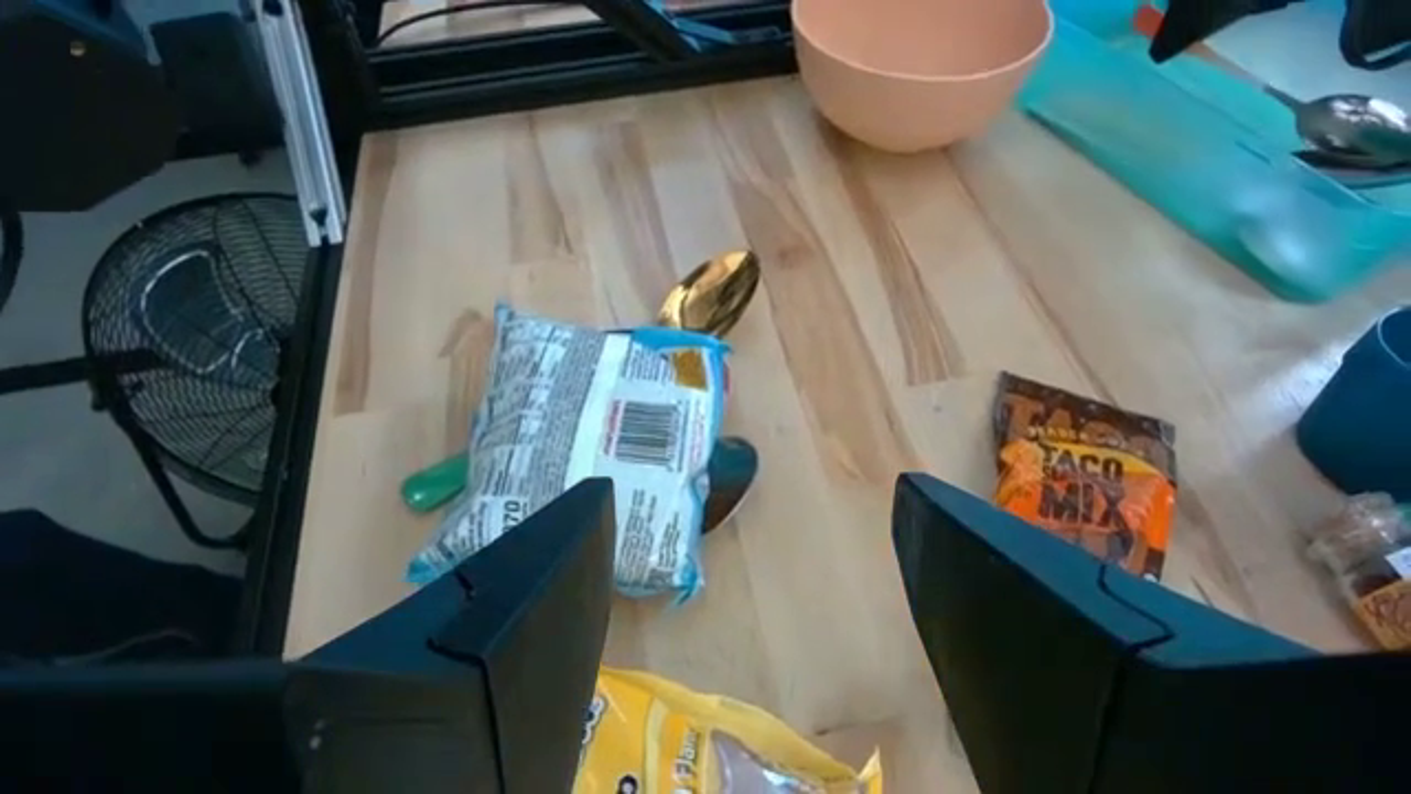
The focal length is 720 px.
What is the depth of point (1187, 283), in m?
0.382
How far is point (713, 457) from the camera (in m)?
0.295
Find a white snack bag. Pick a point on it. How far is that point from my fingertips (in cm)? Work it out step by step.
Where the fingertips would meet: pixel (772, 513), depth ≈ 10.9 cm
White snack bag: pixel (585, 451), depth ≈ 26.6 cm
Forward = object depth − fingertip depth = 26.6 − 10.9 = 15.7 cm
Right of the fingertips ≈ -5.4 cm
Down from the fingertips ≈ 0.4 cm
Distance = √(forward² + right² + down²) = √(15.7² + (-5.4)² + 0.4²) = 16.6 cm
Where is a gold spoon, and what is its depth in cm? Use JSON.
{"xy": [711, 290], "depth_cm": 35.5}
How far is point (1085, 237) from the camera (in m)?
0.405
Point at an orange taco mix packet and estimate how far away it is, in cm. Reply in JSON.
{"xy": [1081, 473], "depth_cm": 29.7}
